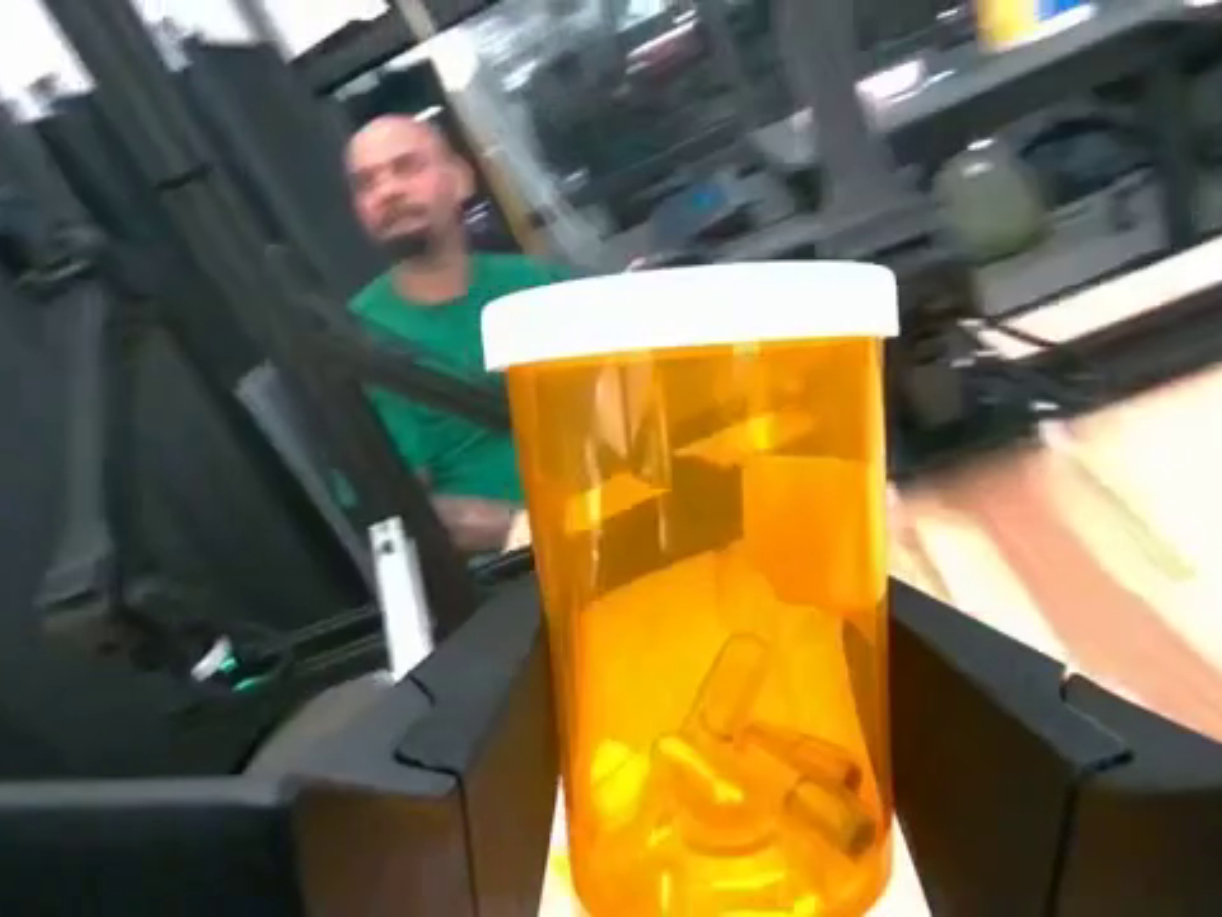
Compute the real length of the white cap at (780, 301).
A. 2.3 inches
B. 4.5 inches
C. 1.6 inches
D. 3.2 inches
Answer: C. 1.6 inches
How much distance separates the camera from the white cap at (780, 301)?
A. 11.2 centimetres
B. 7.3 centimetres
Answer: B. 7.3 centimetres
